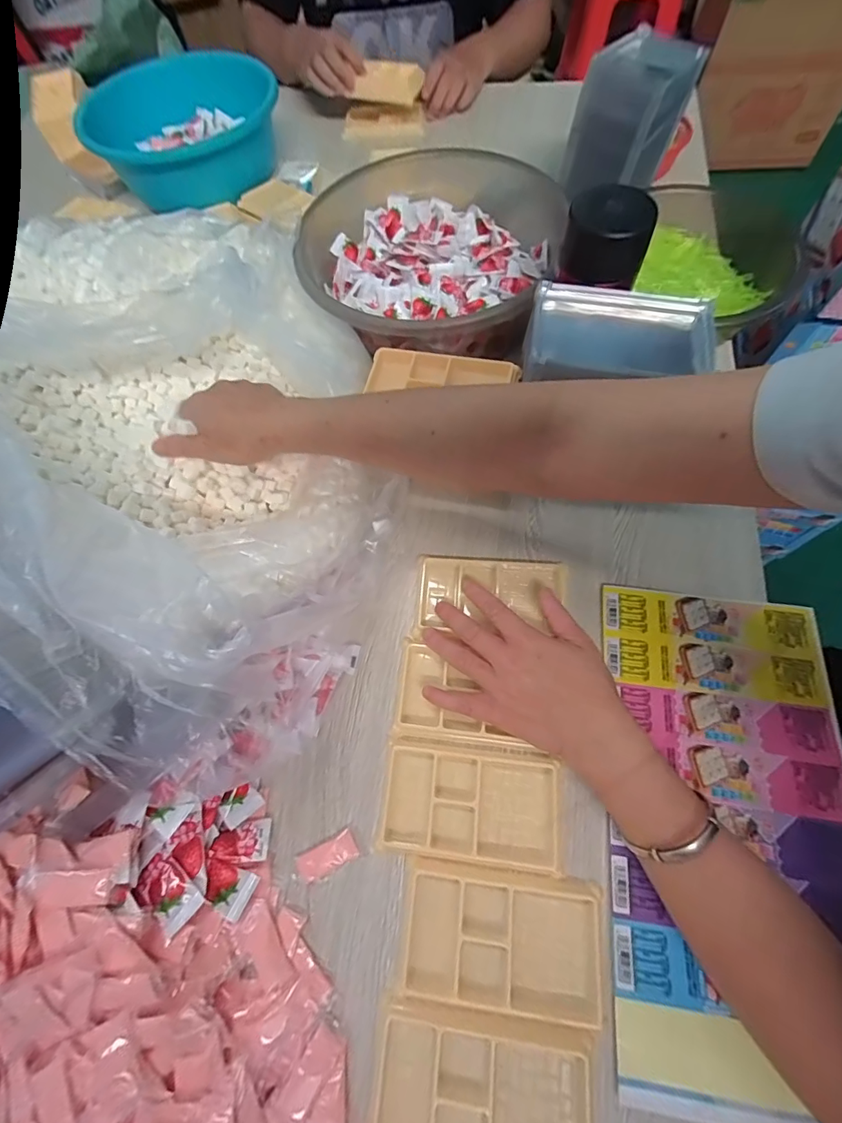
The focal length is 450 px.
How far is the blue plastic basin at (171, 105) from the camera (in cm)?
69.7
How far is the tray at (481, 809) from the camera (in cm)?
33.9
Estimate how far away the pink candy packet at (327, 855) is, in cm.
32.9
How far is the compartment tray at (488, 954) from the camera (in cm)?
30.0
